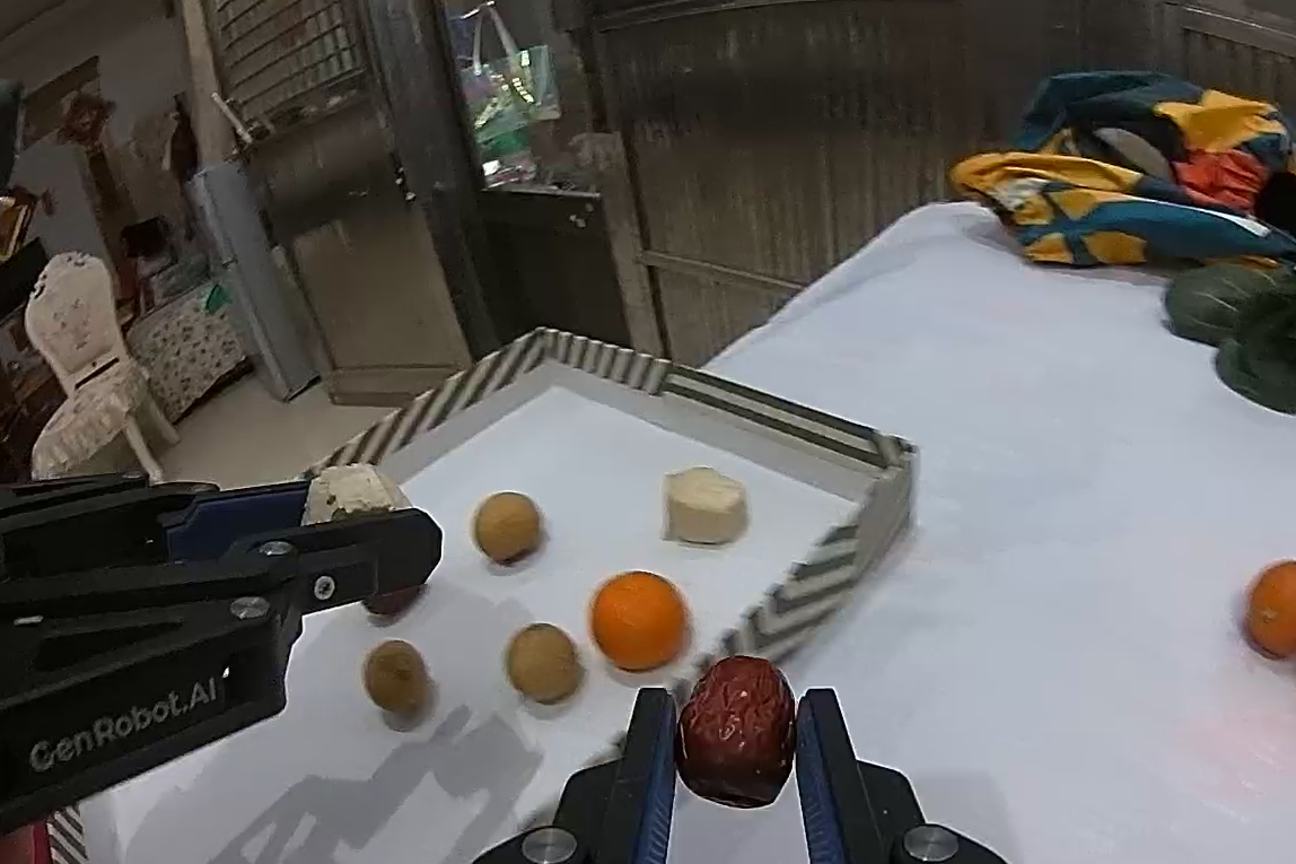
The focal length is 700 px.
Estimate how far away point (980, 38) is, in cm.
53.7
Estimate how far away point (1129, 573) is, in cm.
22.7
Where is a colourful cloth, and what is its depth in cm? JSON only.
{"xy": [1158, 165], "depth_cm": 43.5}
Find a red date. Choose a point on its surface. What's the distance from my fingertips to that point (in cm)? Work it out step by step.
Where the fingertips would meet: at (728, 729), depth ≈ 12.9 cm
Red date: at (732, 747), depth ≈ 11.1 cm
Ahead = object depth - fingertip depth = 11.1 - 12.9 = -1.8 cm
Right of the fingertips ≈ 0.0 cm
Down from the fingertips ≈ -0.2 cm
Distance = √(ahead² + right² + down²) = √((-1.8)² + 0.0² + (-0.2)²) = 1.8 cm
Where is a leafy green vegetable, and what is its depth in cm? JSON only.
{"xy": [1202, 303], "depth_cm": 33.2}
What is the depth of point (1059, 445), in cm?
28.7
